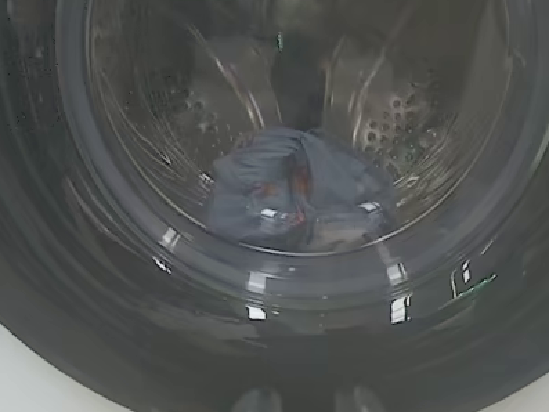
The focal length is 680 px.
From where this photo was taken, how far away is the point at <82, 324>? No need to be exact.
=> Estimated at 44 centimeters.
In terms of depth, which comes first from the camera: the point at <209, 197> or the point at <83, 202>?
=> The point at <83, 202>, I think.
Next, the distance between the point at <250, 159> and the point at <197, 271>. No need to be exact.
=> About 10 centimeters.
Would you say the point at <26, 51> or the point at <374, 242> is farther from the camera?
=> The point at <374, 242> is the more distant one.
Find the depth of the point at <250, 159>. No need to be exact.
=> Its depth is about 53 centimeters.
Find the distance between the point at <197, 271> and the camera. No need to be exact.
=> Its depth is about 47 centimeters.
